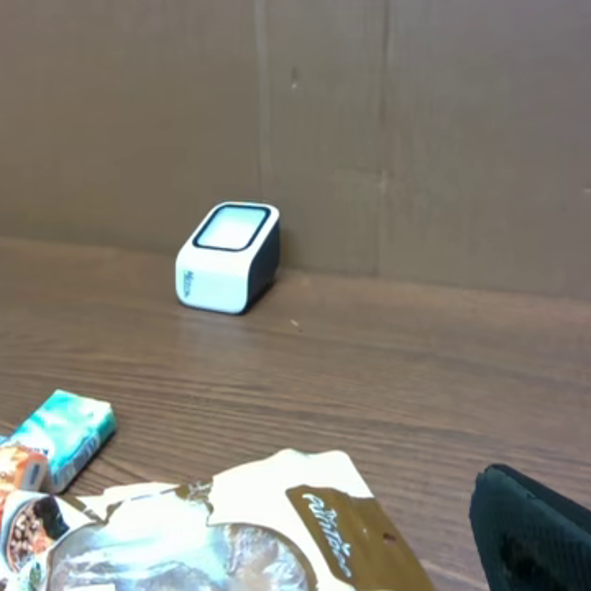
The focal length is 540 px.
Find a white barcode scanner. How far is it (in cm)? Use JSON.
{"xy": [227, 265], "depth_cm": 55.9}
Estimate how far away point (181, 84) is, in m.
0.659
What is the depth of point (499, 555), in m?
0.086
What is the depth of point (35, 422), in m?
0.379
